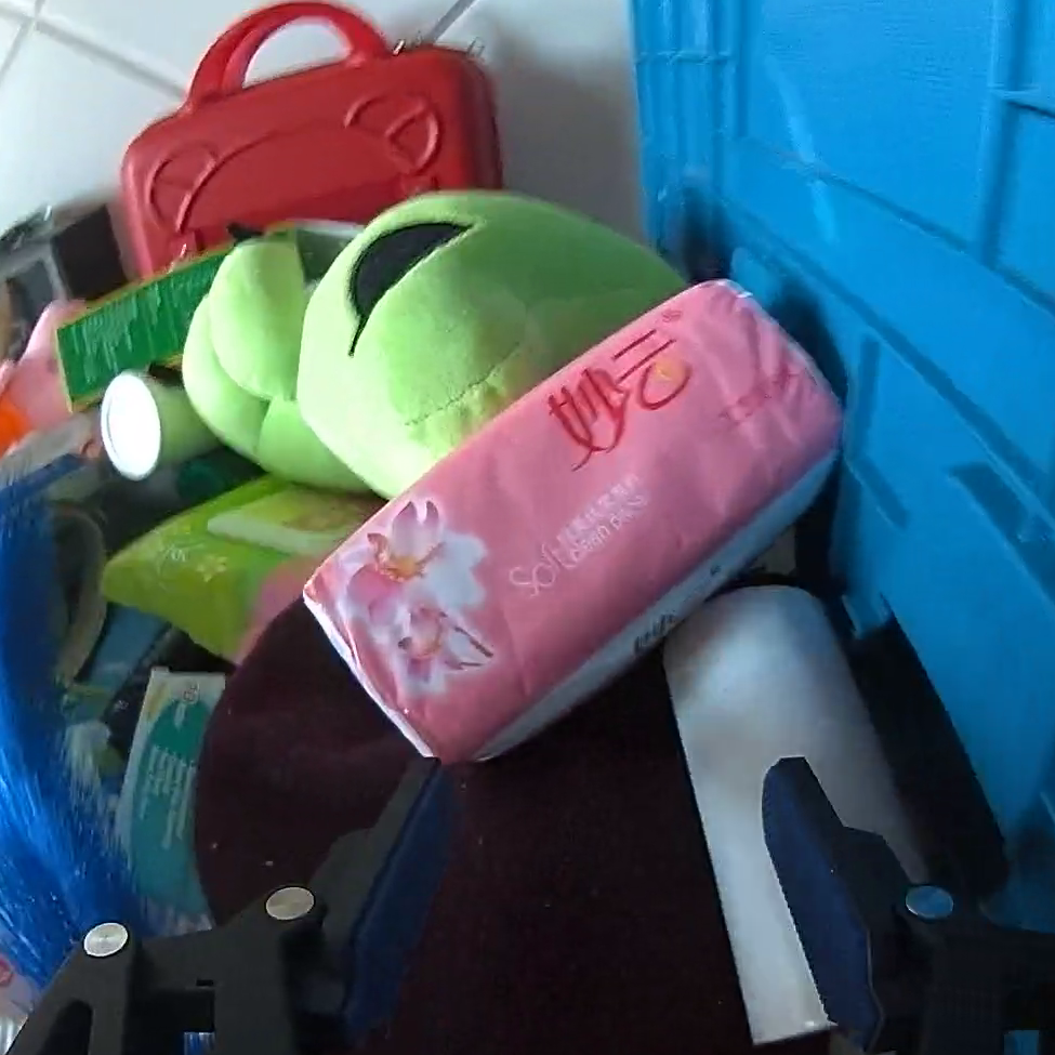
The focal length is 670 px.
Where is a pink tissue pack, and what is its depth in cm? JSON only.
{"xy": [581, 508], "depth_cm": 13.0}
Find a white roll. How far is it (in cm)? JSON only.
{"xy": [765, 702], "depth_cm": 13.9}
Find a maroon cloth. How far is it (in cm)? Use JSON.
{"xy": [581, 940], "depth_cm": 13.0}
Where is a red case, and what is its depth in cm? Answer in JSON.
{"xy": [311, 150], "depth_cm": 35.0}
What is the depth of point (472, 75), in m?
0.37
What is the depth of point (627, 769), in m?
0.16
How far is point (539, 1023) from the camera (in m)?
0.12
